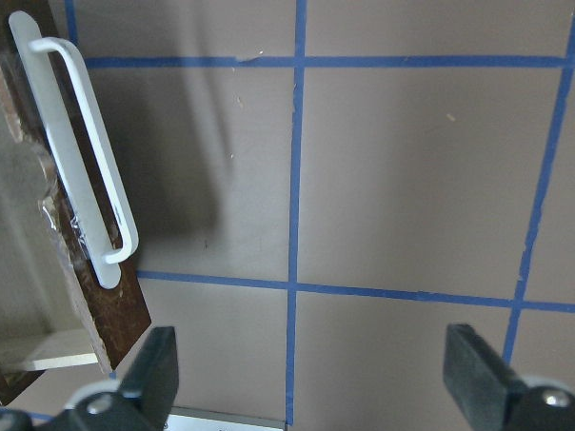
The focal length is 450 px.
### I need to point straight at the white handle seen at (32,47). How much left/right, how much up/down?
185 mm left, 130 mm up

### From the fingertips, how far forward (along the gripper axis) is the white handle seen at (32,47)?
175 mm

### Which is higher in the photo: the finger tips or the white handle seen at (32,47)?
the white handle seen at (32,47)

